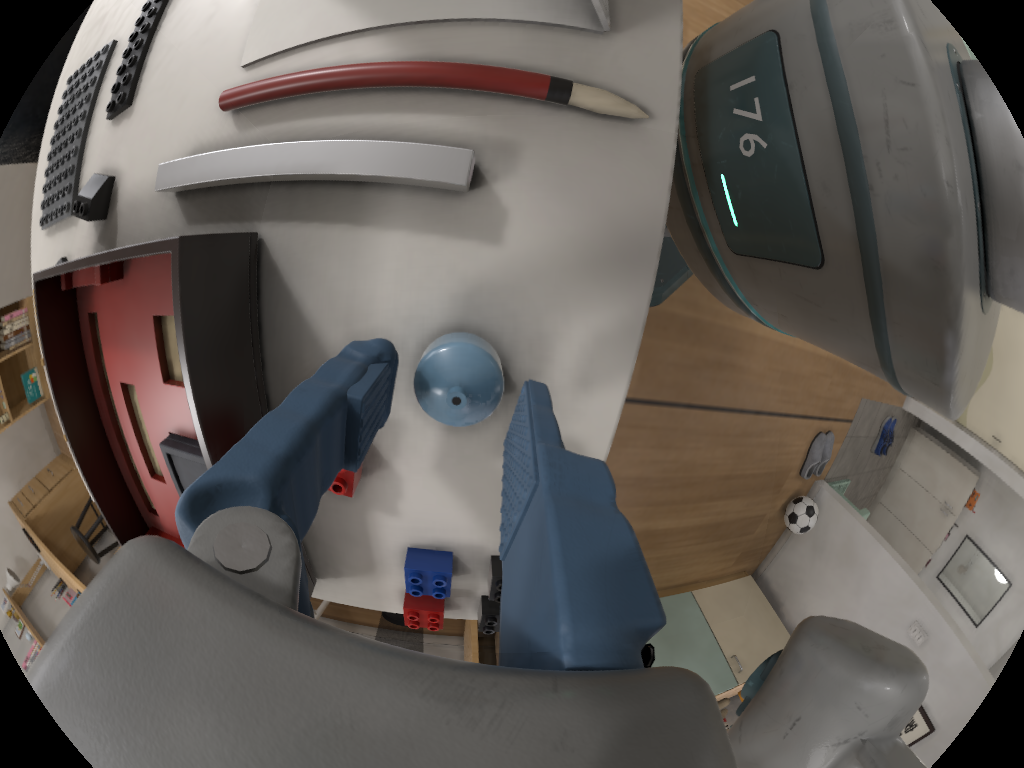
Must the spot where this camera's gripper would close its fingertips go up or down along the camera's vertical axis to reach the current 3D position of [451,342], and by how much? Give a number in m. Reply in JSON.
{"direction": "up", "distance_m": 0.029}

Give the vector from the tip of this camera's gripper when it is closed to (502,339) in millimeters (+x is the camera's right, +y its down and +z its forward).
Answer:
(-5, -33, 16)

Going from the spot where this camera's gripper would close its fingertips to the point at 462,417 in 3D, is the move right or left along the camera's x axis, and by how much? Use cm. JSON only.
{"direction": "left", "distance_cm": 2.2}

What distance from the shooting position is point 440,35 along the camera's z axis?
98 mm

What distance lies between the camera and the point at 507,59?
0.107 m

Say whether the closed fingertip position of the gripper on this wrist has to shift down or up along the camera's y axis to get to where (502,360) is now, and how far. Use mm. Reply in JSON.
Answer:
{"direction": "up", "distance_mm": 23}

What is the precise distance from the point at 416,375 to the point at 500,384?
0.119 ft

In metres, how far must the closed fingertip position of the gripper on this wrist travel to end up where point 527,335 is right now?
0.039

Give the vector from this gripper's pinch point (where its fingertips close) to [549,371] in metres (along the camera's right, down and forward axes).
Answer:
(0.018, -0.018, 0.024)

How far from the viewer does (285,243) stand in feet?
0.428

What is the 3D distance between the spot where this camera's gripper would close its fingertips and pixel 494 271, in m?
0.063

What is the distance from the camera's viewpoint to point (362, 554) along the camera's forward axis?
0.210 m

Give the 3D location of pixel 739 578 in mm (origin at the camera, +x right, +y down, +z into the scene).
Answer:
(1446, 1236, 1592)

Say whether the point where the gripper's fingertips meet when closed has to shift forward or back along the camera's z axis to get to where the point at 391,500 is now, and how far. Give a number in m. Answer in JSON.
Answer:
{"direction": "forward", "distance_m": 0.048}

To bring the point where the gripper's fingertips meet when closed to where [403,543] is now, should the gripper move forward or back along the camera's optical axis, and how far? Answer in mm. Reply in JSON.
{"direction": "forward", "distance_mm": 63}

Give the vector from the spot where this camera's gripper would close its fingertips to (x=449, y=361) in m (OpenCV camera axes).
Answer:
(-0.026, -0.021, -0.007)

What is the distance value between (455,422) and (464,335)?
0.039 meters

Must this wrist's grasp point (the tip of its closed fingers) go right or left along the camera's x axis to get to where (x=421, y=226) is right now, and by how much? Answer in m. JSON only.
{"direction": "left", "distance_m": 0.040}

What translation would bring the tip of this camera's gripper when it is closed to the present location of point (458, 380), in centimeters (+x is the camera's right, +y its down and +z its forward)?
(-2.2, -1.3, -0.7)

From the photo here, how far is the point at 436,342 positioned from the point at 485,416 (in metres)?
0.039
